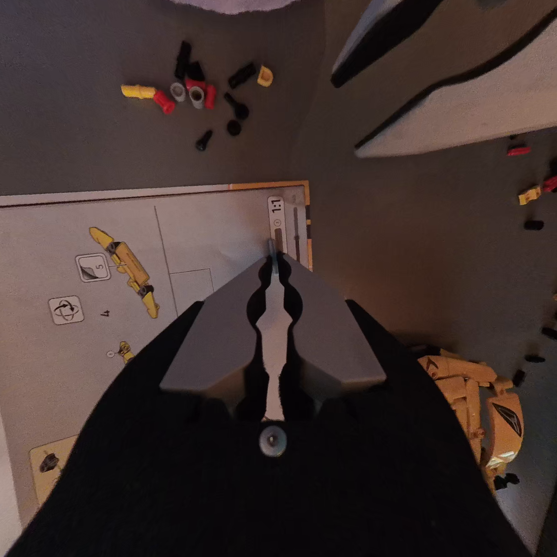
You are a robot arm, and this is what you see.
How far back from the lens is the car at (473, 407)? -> 16.3 centimeters
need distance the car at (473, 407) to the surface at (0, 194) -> 31.5 centimeters
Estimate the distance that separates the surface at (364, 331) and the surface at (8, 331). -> 19.2 centimeters
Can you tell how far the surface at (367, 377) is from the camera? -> 6.7 centimeters
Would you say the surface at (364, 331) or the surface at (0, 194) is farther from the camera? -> The surface at (0, 194)
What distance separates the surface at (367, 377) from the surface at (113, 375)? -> 15.7 centimeters
